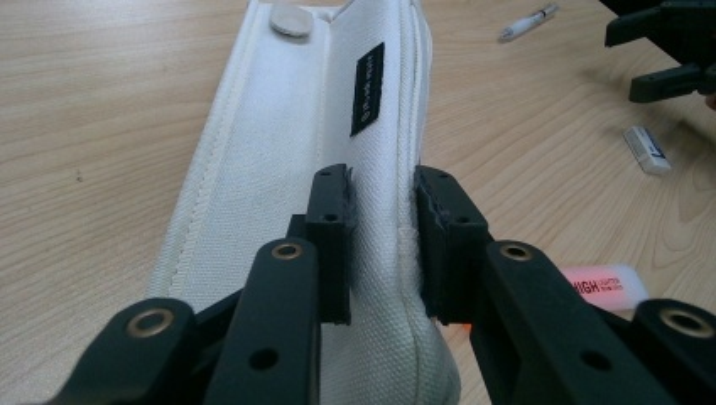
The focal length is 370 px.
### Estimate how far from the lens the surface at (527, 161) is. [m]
0.259

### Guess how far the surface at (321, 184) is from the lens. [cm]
10.1

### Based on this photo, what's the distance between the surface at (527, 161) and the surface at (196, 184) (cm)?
21.5

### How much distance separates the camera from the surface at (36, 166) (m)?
0.155

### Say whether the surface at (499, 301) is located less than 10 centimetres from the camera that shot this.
Yes.

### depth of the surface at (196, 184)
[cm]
16.7

